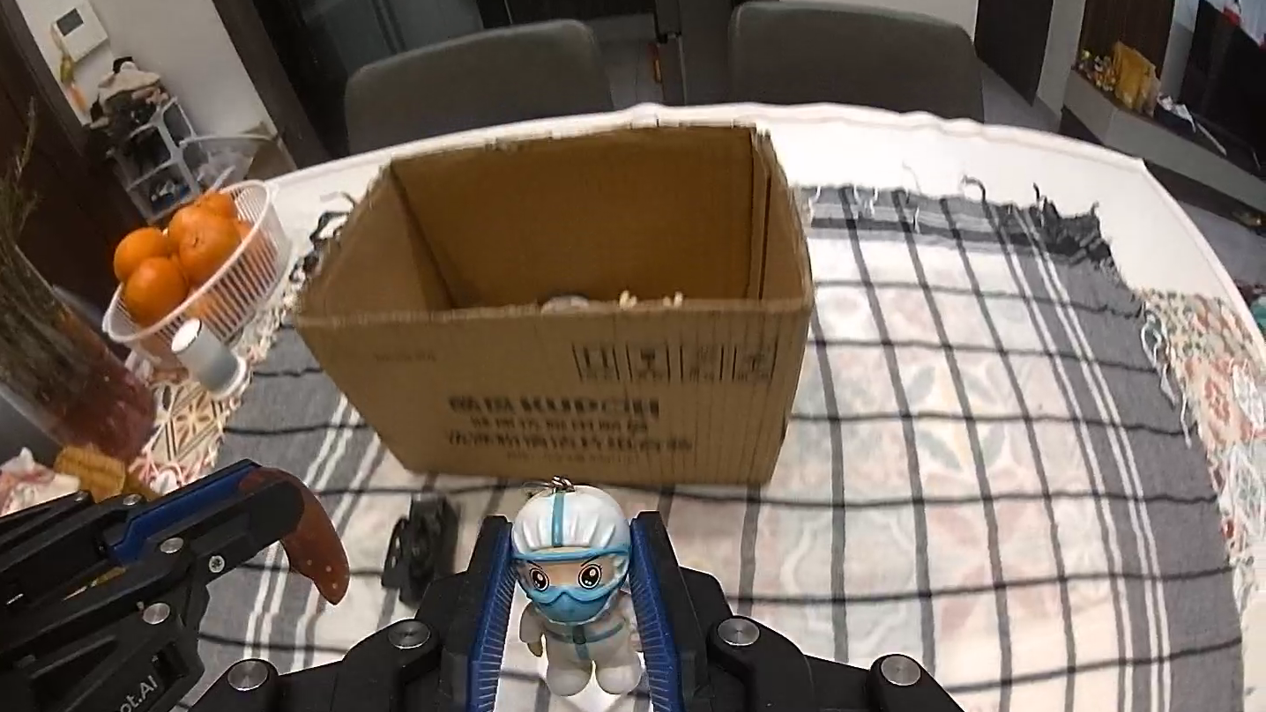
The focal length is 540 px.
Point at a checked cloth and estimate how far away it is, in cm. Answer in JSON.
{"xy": [989, 498], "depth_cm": 25.8}
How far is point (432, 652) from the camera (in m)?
0.077
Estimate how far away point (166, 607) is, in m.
0.083
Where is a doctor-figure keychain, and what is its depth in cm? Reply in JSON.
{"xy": [572, 530], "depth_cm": 11.0}
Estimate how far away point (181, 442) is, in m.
0.423
